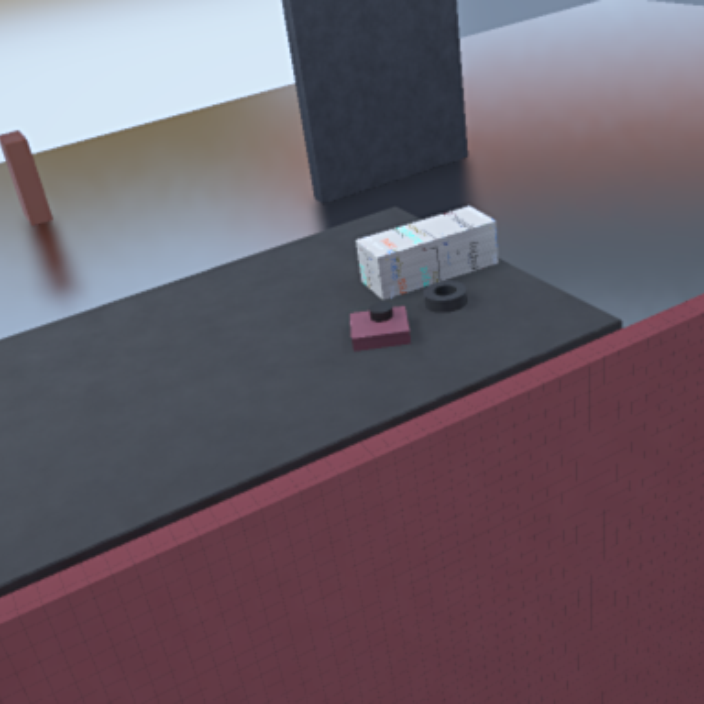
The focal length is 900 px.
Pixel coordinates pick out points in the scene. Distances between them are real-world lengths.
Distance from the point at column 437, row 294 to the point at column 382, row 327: 12.5cm
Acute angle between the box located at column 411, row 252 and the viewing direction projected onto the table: 71 degrees
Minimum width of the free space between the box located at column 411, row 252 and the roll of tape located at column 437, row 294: 3.2cm
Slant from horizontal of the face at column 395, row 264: 90 degrees
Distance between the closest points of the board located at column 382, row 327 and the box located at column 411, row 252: 6.3cm
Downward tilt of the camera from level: 30 degrees
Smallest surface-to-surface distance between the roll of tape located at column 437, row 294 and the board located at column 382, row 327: 3.6cm
